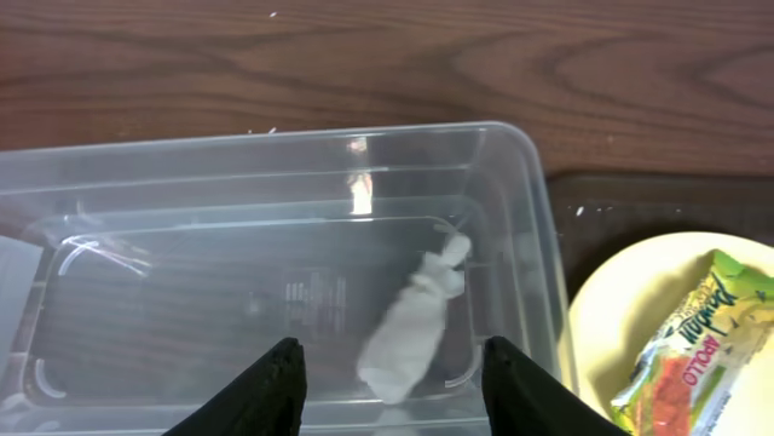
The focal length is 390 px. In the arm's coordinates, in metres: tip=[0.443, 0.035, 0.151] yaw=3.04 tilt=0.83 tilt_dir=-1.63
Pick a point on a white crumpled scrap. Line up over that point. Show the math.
White crumpled scrap: at (415, 330)
Where the gripper would land: (398, 366)
Offset right in the picture ≈ 0.010 m
Offset up in the picture ≈ 0.021 m
Picture right, in the arm's axes = (cos(yaw), sin(yaw)) = (cos(3.04), sin(3.04)) = (-0.995, 0.101)
Picture up, in the arm's axes = (-sin(yaw), cos(yaw)) = (-0.101, -0.995)
Move = offset right × picture right + offset up × picture up = 0.010 × (-0.995, 0.101) + 0.021 × (-0.101, -0.995) = (-0.012, -0.020) m
Target = tip + move = (0.443, 0.035) + (-0.012, -0.020) = (0.431, 0.015) m
Length of the move = √((-0.012)² + (-0.020)²) = 0.023 m
Lined up already (within 0.02 m)? 0.023 ≥ 0.02, so no
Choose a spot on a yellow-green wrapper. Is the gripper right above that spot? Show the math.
Yellow-green wrapper: at (700, 345)
Where the gripper would land: (398, 366)
Offset right in the picture ≈ 0.176 m
Offset up in the picture ≈ 0.012 m
Picture right, in the arm's axes = (cos(yaw), sin(yaw)) = (cos(3.04), sin(3.04)) = (-0.995, 0.101)
Picture up, in the arm's axes = (-sin(yaw), cos(yaw)) = (-0.101, -0.995)
Move = offset right × picture right + offset up × picture up = 0.176 × (-0.995, 0.101) + 0.012 × (-0.101, -0.995) = (-0.176, 0.006) m
Target = tip + move = (0.443, 0.035) + (-0.176, 0.006) = (0.267, 0.041) m
Length of the move = √((-0.176)² + 0.006²) = 0.176 m
Lined up (within 0.02 m)? 0.176 ≥ 0.02, so no
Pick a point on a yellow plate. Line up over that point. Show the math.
Yellow plate: at (605, 327)
Where the gripper would land: (398, 366)
Offset right in the picture ≈ 0.124 m
Offset up in the picture ≈ 0.023 m
Picture right, in the arm's axes = (cos(yaw), sin(yaw)) = (cos(3.04), sin(3.04)) = (-0.995, 0.101)
Picture up, in the arm's axes = (-sin(yaw), cos(yaw)) = (-0.101, -0.995)
Move = offset right × picture right + offset up × picture up = 0.124 × (-0.995, 0.101) + 0.023 × (-0.101, -0.995) = (-0.126, -0.010) m
Target = tip + move = (0.443, 0.035) + (-0.126, -0.010) = (0.317, 0.025) m
Length of the move = √((-0.126)² + (-0.010)²) = 0.126 m
Lined up already (within 0.02 m)? 0.126 ≥ 0.02, so no
